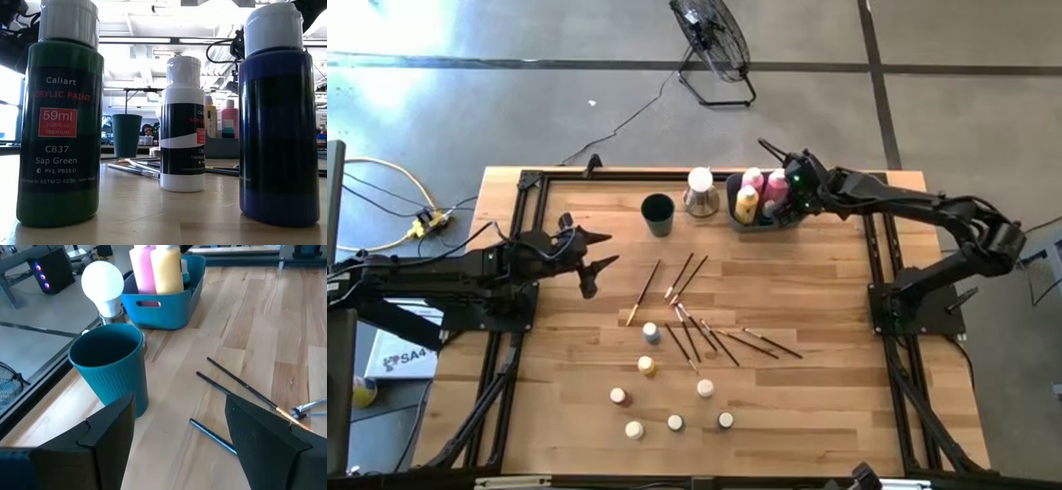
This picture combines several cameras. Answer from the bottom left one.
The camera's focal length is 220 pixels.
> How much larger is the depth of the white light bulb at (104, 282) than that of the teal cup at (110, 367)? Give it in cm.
That's about 8.5cm.
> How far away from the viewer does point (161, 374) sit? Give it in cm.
About 34.2cm.
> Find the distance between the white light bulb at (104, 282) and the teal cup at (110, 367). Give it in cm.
I get 14.6cm.
